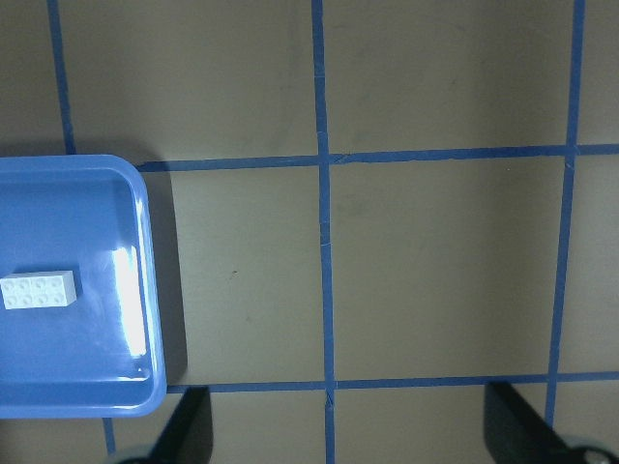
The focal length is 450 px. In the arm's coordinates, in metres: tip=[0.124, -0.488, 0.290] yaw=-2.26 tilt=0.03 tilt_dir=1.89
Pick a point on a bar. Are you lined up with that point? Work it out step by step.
Bar: at (36, 290)
Where the gripper would land: (328, 250)
Gap right in the picture ≈ -0.289 m
Gap up in the picture ≈ -0.030 m
Picture right, in the arm's axes = (cos(yaw), sin(yaw)) = (cos(-2.26), sin(-2.26)) = (-0.636, -0.772)
Picture up, in the arm's axes = (-sin(yaw), cos(yaw)) = (0.772, -0.636)
Move = gap right × picture right + gap up × picture up = -0.289 × (-0.636, -0.772) + (-0.030) × (0.772, -0.636) = (0.161, 0.242) m
Target = tip + move = (0.124, -0.488) + (0.161, 0.242) = (0.285, -0.246) m
Distance to move = √(0.161² + 0.242²) = 0.291 m
Lined up (within 0.02 m)? 0.291 ≥ 0.02, so no
